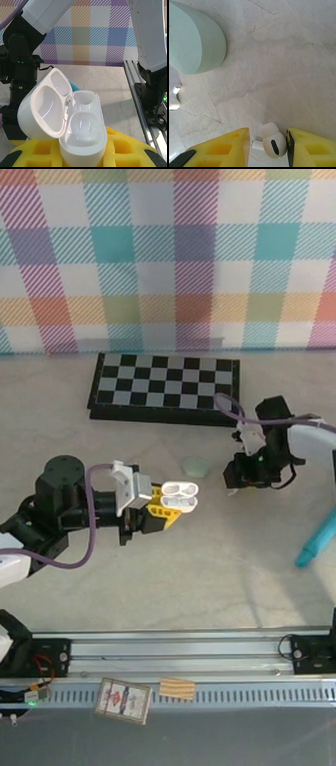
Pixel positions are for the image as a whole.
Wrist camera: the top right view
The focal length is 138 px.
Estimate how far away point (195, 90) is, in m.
0.133
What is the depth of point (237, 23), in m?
0.091
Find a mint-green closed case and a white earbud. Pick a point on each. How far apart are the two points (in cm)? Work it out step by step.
Mint-green closed case: pixel (188, 40), depth ≈ 8.0 cm
White earbud: pixel (273, 142), depth ≈ 8.4 cm
Difference in the image plane ≈ 7.9 cm
Depth difference = 8.4 − 8.0 = 0.4 cm
Distance = √(difference in the image plane² + depth difference²) = √(7.9² + 0.4²) = 7.9 cm
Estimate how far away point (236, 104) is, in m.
0.110
